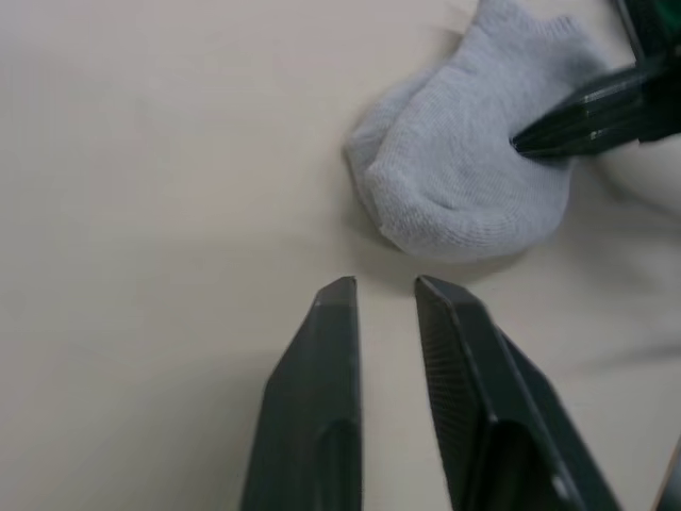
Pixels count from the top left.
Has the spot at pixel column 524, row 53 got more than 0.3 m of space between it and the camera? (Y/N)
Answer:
N
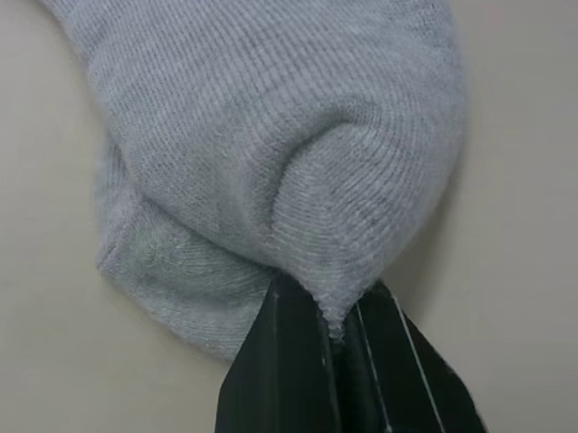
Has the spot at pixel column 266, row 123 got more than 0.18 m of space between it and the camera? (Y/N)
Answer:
N
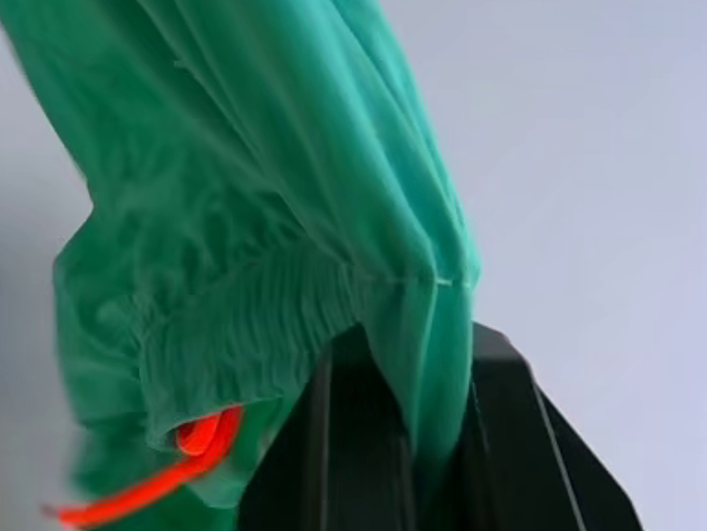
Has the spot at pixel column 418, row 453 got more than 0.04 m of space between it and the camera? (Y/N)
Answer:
Y
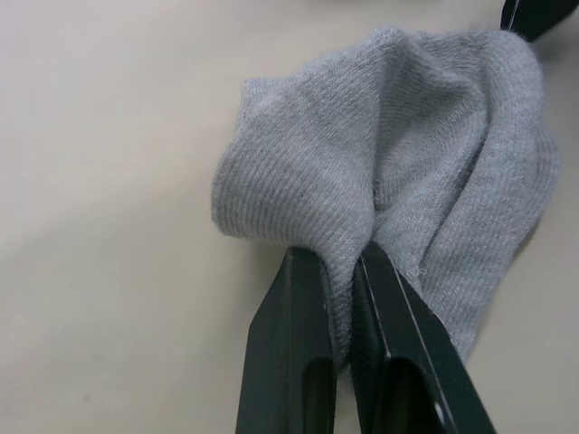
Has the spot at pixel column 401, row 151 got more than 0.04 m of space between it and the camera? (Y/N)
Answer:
Y
